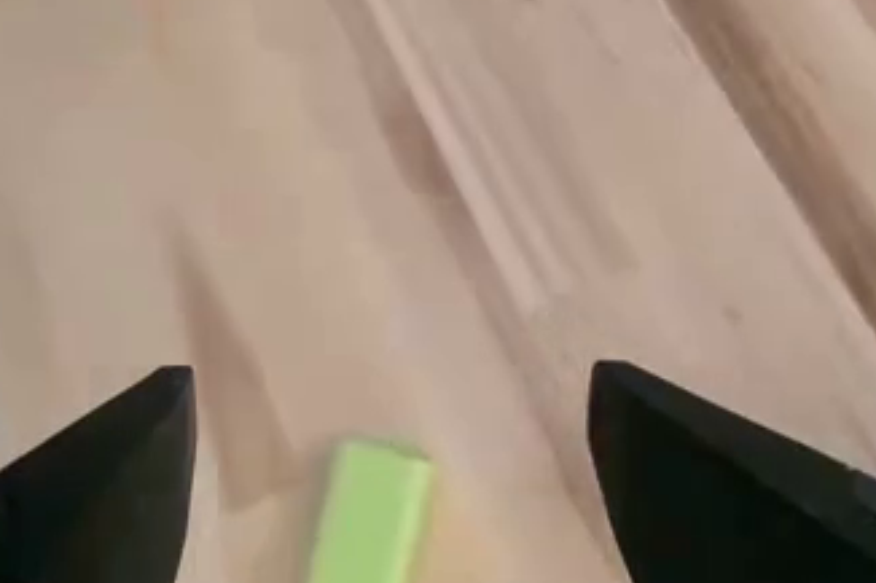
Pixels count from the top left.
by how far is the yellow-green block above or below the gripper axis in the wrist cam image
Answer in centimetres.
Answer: To bring the jaws onto the yellow-green block vertically in the wrist view, the gripper should travel 11.5 centimeters down.
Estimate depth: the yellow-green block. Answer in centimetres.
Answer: The estimated depth of the yellow-green block from the camera is 28.2 centimeters.
